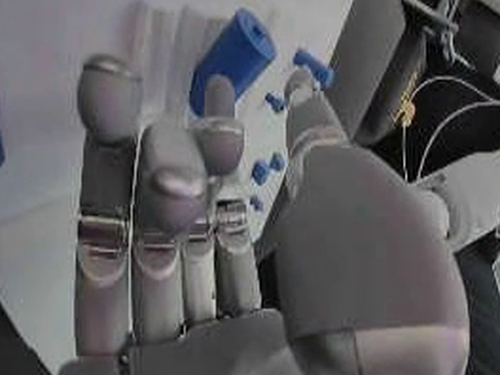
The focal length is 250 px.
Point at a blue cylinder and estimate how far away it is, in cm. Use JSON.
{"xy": [232, 59], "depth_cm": 15.2}
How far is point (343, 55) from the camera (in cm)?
37.9
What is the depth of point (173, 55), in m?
0.157
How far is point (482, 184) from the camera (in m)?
0.292
